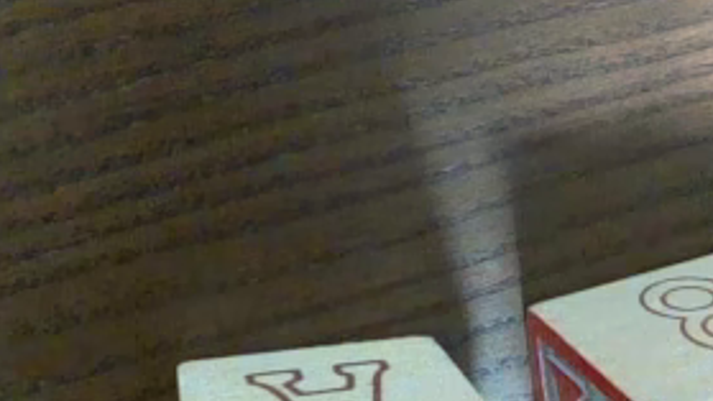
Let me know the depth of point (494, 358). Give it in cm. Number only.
10.3
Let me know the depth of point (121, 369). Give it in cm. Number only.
9.2
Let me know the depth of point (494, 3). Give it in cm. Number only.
9.3
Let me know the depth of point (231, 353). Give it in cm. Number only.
9.5
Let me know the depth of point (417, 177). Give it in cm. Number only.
9.5
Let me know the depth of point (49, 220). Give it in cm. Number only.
8.7
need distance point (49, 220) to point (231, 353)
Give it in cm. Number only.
2.5
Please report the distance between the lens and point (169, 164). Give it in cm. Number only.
8.8
